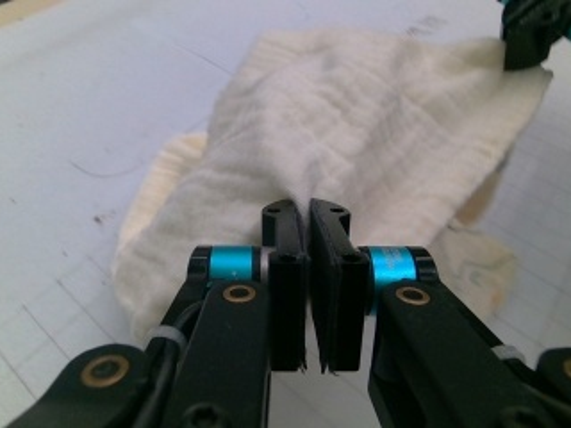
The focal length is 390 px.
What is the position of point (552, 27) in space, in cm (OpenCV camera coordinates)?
(10.2, -7.2, 15.4)

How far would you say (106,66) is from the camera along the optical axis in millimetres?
313

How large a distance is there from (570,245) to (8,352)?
1.057 feet

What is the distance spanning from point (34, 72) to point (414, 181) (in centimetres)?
31.5

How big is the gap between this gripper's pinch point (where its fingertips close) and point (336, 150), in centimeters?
3.4

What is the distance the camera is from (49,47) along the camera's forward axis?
0.32 m

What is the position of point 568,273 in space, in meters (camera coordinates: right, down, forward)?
(0.166, 0.035, 0.236)

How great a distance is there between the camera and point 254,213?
11.8 cm

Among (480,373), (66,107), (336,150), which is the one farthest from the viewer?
(66,107)

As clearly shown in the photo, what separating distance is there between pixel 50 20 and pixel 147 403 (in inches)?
16.53

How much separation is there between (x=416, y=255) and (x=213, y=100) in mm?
252

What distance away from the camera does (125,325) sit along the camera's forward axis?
19.1 cm

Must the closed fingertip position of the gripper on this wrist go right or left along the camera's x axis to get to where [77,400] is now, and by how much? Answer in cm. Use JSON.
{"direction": "left", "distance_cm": 3.0}

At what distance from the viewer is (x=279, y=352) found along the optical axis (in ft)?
0.27

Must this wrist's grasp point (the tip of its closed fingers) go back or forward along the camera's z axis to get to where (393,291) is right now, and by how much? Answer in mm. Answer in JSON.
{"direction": "back", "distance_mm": 40}

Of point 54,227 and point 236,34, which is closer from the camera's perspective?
point 54,227

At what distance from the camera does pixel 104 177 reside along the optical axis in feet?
0.80

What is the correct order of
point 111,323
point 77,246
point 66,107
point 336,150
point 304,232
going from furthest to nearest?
point 66,107
point 77,246
point 111,323
point 336,150
point 304,232

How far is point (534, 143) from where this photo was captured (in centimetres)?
30.1

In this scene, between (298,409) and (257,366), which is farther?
(298,409)

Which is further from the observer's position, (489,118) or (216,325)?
(489,118)

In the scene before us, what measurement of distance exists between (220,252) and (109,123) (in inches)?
9.17

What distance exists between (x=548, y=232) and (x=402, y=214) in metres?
0.17

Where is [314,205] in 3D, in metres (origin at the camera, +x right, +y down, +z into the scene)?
(0.008, -0.002, 0.106)

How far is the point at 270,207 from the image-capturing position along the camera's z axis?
104 mm

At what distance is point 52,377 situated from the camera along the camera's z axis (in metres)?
0.17

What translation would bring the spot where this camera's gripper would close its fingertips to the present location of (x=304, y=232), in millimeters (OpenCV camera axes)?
(1, -1, -10)
